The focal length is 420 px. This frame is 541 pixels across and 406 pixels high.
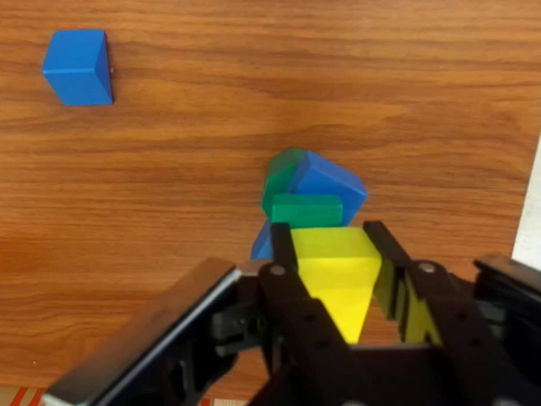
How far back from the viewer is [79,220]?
0.284m

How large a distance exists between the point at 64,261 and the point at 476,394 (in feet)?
0.940

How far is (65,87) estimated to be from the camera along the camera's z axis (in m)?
0.237

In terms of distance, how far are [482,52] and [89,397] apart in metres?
0.248

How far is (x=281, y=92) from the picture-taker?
9.79 inches

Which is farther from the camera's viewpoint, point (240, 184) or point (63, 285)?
point (63, 285)

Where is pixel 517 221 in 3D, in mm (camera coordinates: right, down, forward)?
(154, 12, 269)

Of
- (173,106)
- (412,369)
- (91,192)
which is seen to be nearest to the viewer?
(412,369)

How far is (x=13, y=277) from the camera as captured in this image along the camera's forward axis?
0.303 meters

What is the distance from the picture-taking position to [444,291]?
0.114 meters

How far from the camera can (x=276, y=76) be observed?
246 millimetres

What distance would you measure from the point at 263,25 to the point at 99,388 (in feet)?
0.683

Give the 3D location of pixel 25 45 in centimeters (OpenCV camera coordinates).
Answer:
(-14.4, -9.2, 24.7)

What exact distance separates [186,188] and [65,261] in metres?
0.107

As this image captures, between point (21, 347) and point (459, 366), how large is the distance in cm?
34.3

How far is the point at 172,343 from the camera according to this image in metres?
0.094

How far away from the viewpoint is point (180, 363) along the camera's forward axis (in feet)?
0.308

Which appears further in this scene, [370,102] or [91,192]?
[91,192]

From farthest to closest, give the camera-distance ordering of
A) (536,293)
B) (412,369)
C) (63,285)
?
1. (63,285)
2. (536,293)
3. (412,369)

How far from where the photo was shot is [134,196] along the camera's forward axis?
0.277 m

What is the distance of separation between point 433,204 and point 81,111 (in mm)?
226

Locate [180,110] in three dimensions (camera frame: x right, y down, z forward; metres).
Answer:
(-0.055, -0.056, 0.255)

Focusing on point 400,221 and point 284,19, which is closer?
point 284,19
